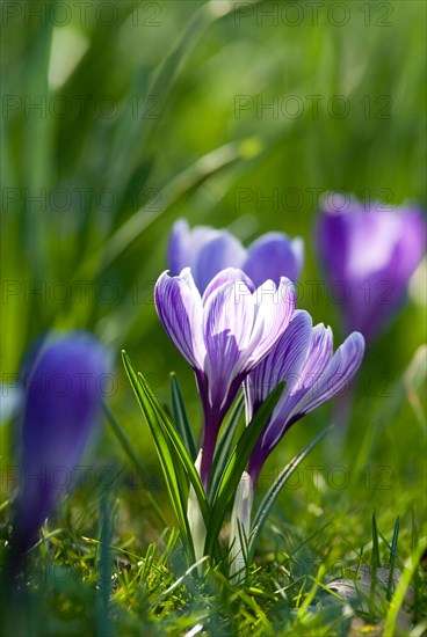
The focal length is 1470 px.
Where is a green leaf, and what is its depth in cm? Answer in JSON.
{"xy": [169, 454], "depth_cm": 54.1}
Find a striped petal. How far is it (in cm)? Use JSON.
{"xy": [182, 314], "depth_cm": 52.4}
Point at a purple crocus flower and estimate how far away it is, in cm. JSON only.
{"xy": [56, 426], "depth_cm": 48.0}
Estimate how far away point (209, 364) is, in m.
0.533
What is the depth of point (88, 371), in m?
0.476
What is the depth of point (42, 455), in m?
0.482
